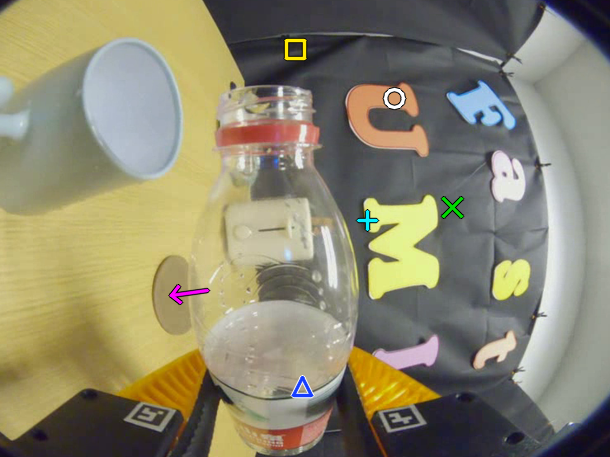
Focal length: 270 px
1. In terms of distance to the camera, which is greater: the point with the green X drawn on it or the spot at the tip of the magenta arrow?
The point with the green X drawn on it.
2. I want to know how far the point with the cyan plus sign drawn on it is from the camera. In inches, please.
33.1 inches.
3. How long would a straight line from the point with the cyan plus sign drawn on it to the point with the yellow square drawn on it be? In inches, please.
31.7 inches.
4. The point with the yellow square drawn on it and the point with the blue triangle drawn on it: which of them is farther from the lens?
The point with the yellow square drawn on it.
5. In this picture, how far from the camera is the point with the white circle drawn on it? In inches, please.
34.4 inches.
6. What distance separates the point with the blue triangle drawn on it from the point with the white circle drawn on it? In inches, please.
42.1 inches.
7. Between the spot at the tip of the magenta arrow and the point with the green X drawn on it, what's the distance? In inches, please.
36.7 inches.
